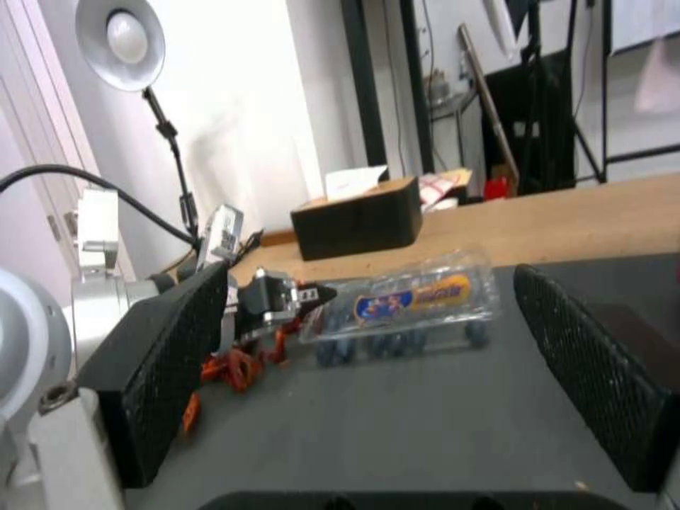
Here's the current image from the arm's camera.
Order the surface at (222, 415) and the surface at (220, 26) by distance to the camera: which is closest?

the surface at (222, 415)

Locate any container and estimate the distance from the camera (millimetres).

(404, 308), 377 millimeters

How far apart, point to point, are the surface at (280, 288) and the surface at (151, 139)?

833 millimeters

